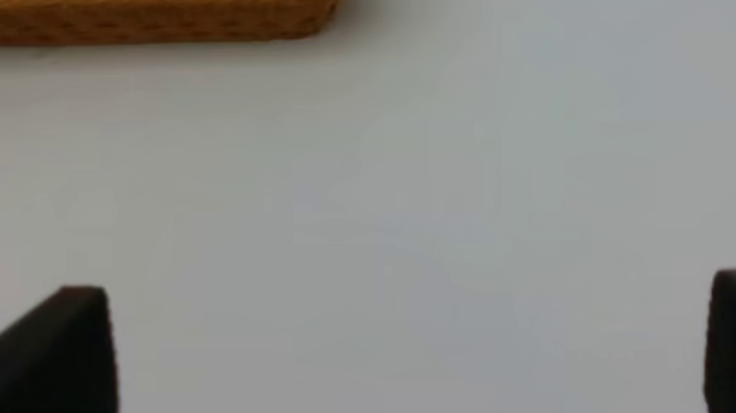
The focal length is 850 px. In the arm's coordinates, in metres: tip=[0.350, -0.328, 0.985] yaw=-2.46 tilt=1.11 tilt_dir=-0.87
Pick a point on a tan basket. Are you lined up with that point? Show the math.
Tan basket: at (145, 0)
Where the gripper would land if lowered vertically: below the picture
Offset right in the picture ~ -0.145 m
Offset up in the picture ~ 0.306 m
Picture right, in the arm's axes = (cos(yaw), sin(yaw)) = (cos(-2.46), sin(-2.46)) = (-0.777, -0.630)
Picture up, in the arm's axes = (-sin(yaw), cos(yaw)) = (0.630, -0.777)
Move = offset right * picture right + offset up * picture up = -0.145 * (-0.777, -0.630) + 0.306 * (0.630, -0.777) = (0.305, -0.146) m
Goal = tip + move = (0.350, -0.328) + (0.305, -0.146) = (0.655, -0.474) m
Length of the move = sqrt(0.305**2 + (-0.146)**2) = 0.338 m
Lined up (within 0.02 m)? 0.338 >= 0.02, so no
